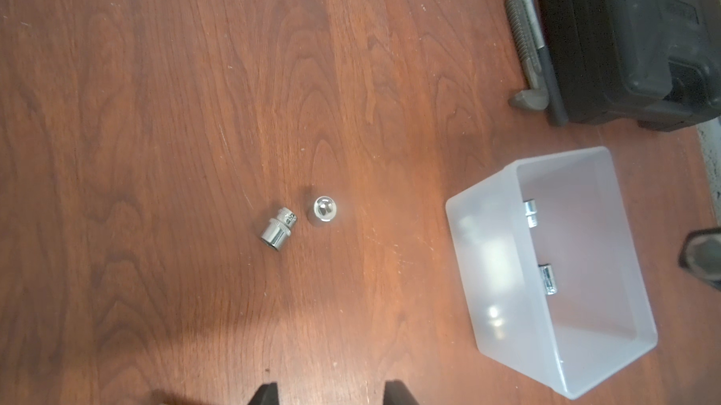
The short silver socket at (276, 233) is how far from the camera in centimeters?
17.5 centimetres

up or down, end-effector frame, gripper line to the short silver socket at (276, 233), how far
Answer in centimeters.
up: 1.2 centimetres

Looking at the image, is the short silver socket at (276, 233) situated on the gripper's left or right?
left

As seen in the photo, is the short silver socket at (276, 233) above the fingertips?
yes

